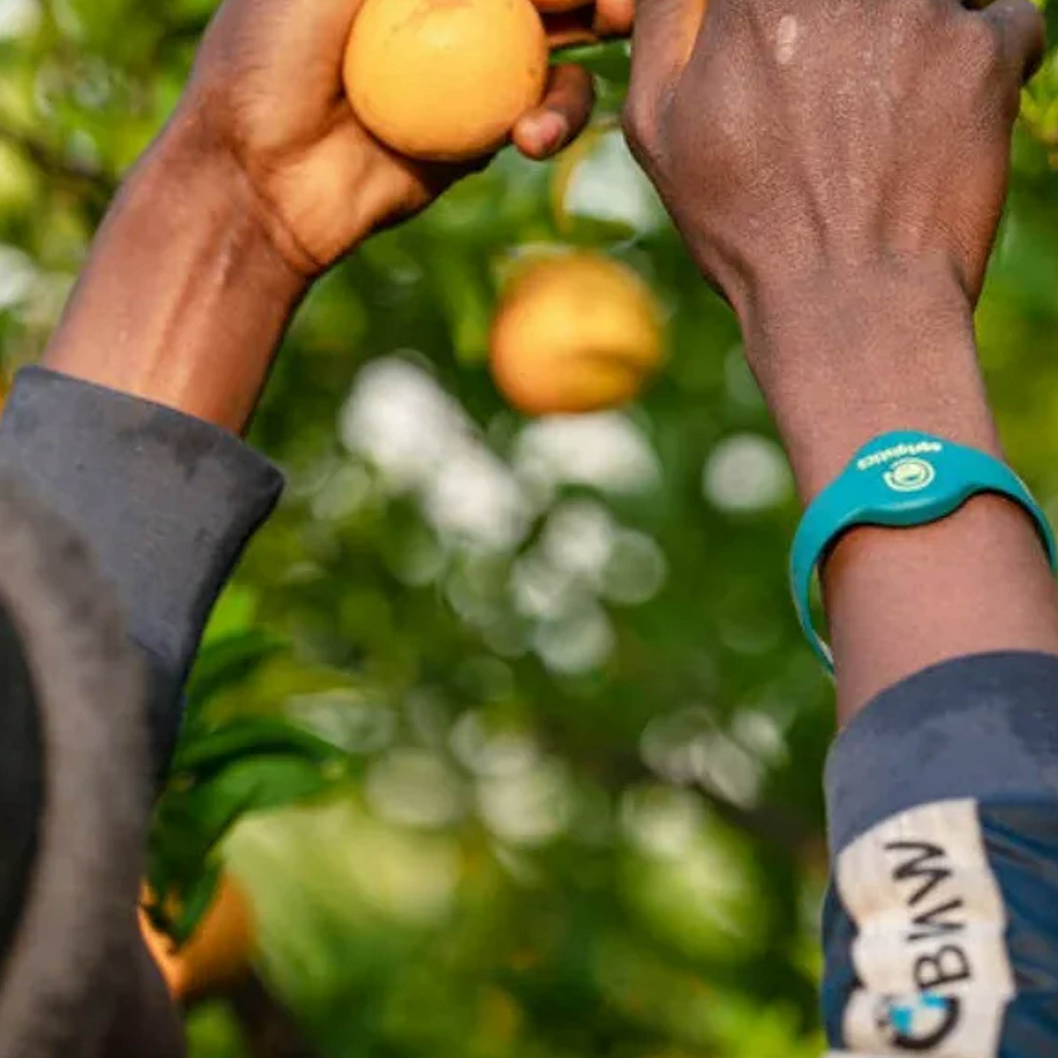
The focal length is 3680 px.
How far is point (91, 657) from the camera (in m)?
0.879
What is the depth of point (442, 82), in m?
1.124
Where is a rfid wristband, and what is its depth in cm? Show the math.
Position in the image: (897, 504)
Edges: (789, 553), (997, 461)
Size in pixels = sqrt((997 - 789)^2 + (553 - 461)^2) = 227 px
True size ≈ 5.9 cm
Distance = focal length * true size / size in pixels = 3680 * 5.9 / 227 = 95.6 cm
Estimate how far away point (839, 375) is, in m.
0.982
